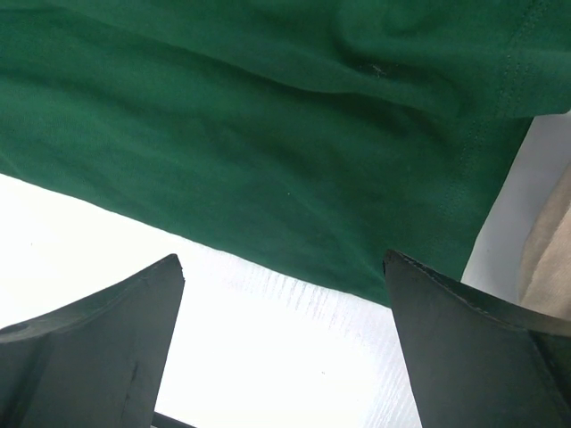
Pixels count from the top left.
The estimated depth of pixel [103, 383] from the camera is 8.6 centimeters.
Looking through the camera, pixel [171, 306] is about 13.7 centimeters away.
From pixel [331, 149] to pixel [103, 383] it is 14.0 centimeters.
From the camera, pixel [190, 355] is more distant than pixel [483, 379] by 17.1 centimeters.
